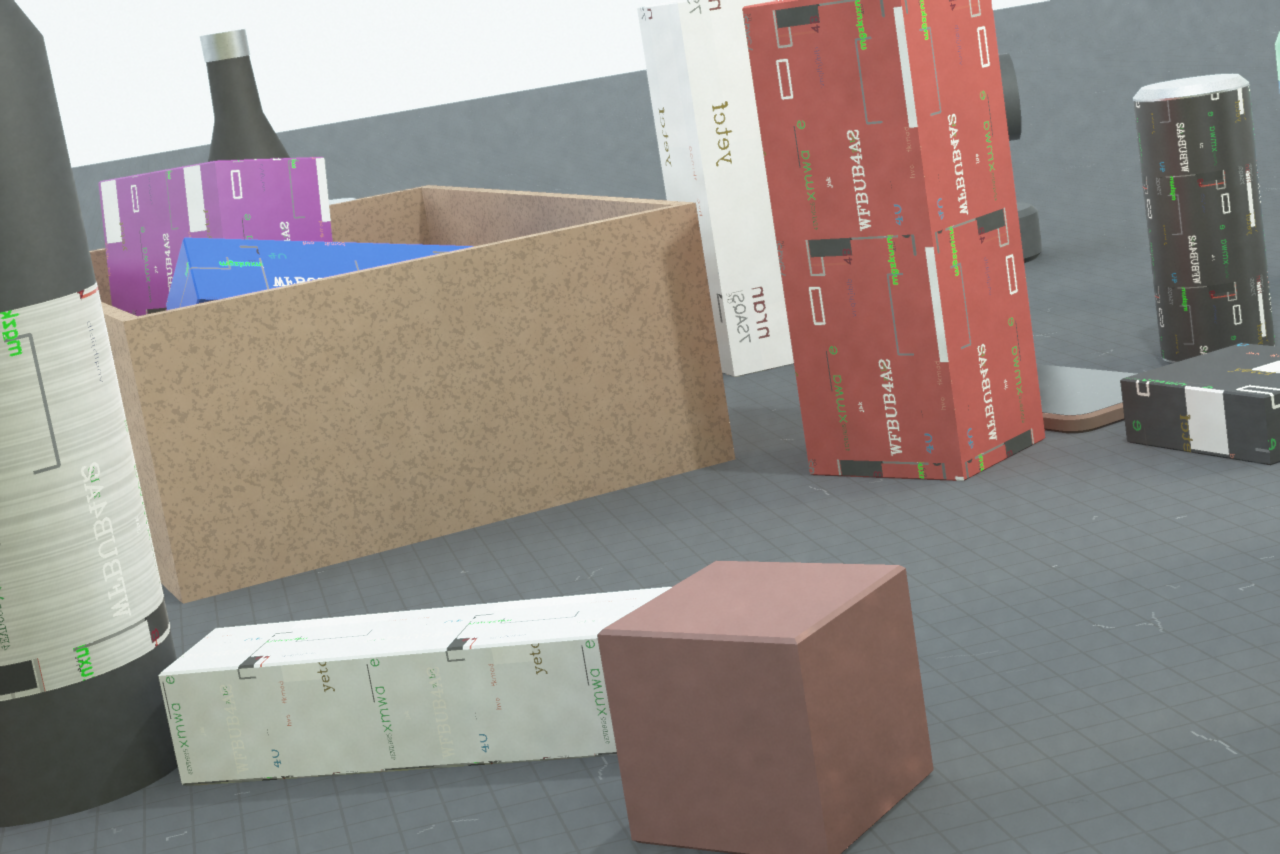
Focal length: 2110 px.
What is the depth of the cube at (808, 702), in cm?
56.3
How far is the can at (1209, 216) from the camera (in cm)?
95.4
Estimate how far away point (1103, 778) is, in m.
0.55
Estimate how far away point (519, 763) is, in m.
0.63
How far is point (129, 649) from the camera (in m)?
0.66
